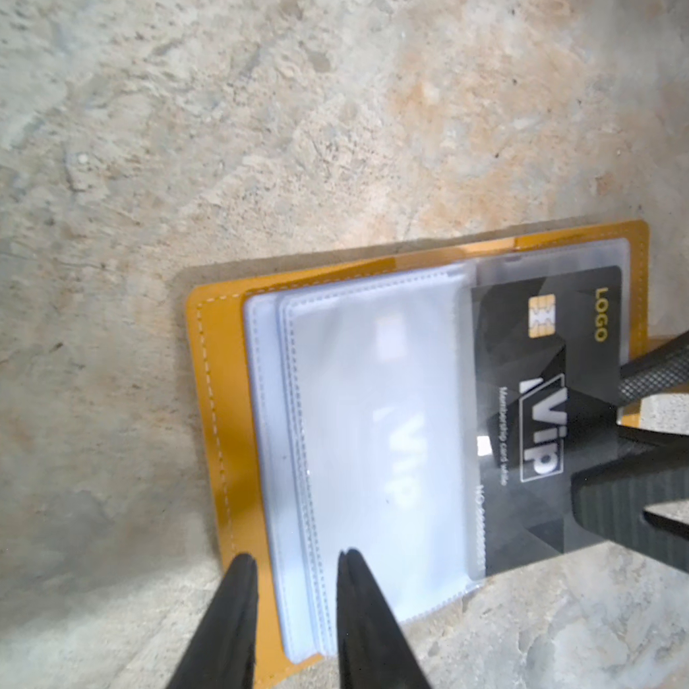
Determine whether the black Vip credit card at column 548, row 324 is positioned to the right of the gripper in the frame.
yes
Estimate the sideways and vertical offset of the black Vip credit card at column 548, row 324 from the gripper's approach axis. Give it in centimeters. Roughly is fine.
right: 7 and up: 3
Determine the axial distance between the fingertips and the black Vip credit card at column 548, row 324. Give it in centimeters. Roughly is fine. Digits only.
5
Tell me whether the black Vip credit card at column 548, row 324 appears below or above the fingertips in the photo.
above
